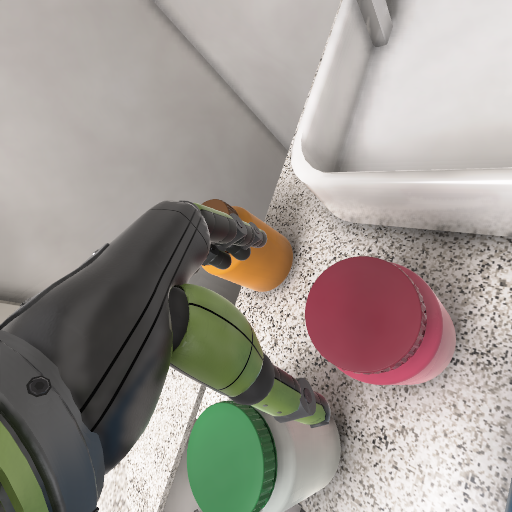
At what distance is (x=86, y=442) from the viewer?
0.062m

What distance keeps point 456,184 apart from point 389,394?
8.00 inches

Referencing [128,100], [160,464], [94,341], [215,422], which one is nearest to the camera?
[94,341]

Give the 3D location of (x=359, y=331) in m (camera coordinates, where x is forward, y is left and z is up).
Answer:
(0.205, -0.071, -0.051)

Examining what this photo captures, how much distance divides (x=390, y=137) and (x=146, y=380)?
0.388 meters

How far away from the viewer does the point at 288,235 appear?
43.4cm

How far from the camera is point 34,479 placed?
0.166 ft

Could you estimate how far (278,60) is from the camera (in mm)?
848

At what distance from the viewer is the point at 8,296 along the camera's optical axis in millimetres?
669

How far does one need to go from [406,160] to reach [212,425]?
339mm

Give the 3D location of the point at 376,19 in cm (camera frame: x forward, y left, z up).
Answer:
(38.6, -15.5, 30.4)

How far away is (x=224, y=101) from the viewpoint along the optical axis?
1018 mm

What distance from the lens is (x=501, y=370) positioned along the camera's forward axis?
253mm

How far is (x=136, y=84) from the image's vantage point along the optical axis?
0.799 meters

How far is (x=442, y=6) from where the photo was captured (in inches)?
14.95

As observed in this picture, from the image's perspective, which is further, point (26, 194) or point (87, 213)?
point (87, 213)

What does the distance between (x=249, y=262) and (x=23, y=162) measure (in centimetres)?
61.7

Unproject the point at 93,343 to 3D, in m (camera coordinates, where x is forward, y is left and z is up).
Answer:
(0.070, 0.038, -0.020)

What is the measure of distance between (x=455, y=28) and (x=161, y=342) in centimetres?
48.3

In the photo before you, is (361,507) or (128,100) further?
(128,100)

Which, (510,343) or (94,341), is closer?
(94,341)

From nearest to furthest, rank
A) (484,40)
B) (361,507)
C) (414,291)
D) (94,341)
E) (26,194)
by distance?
1. (94,341)
2. (414,291)
3. (361,507)
4. (484,40)
5. (26,194)

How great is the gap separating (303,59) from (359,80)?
503 mm
